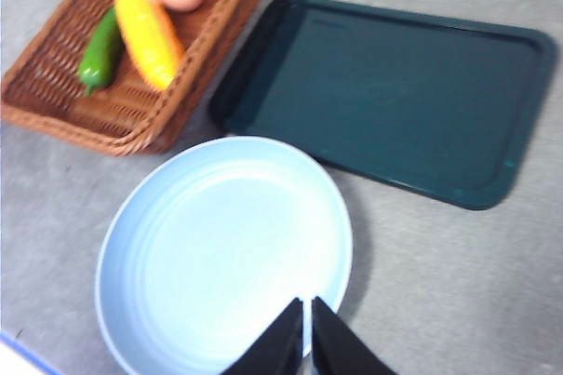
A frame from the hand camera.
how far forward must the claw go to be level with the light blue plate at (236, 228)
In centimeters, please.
20.8
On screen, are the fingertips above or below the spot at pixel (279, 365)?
Above
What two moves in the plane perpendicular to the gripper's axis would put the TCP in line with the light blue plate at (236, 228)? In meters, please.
left: 0.056 / down: 0.067
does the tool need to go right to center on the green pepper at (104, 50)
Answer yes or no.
No
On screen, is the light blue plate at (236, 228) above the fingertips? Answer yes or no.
Yes
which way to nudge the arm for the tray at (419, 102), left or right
right
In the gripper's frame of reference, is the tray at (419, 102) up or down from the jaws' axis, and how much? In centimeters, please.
up: 2.8
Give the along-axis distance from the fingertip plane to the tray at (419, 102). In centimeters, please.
24.6
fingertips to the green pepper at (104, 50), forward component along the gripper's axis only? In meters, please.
0.346
